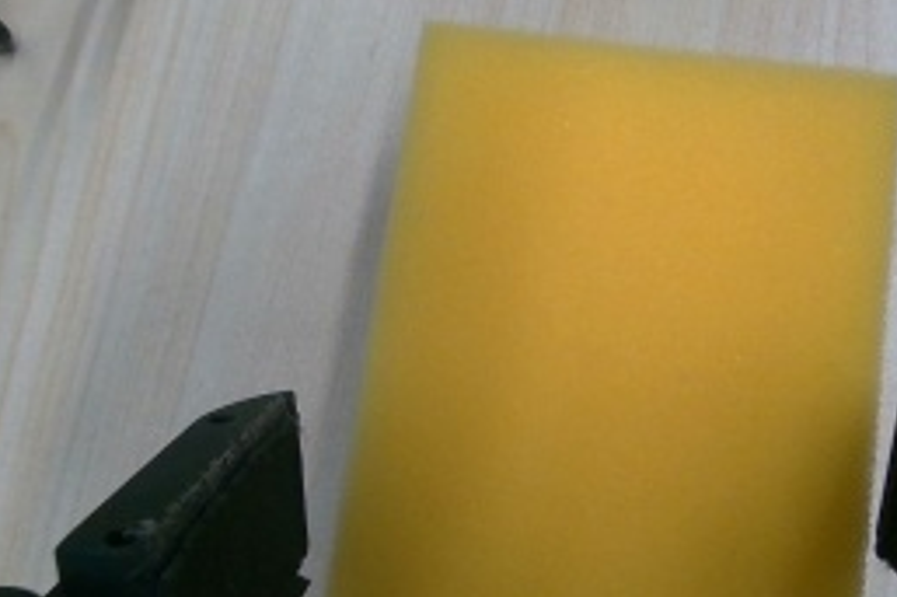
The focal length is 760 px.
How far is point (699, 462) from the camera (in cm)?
9.8
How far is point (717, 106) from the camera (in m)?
0.105
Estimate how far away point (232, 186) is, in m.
0.141
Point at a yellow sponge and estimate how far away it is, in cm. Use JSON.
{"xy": [626, 424], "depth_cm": 9.9}
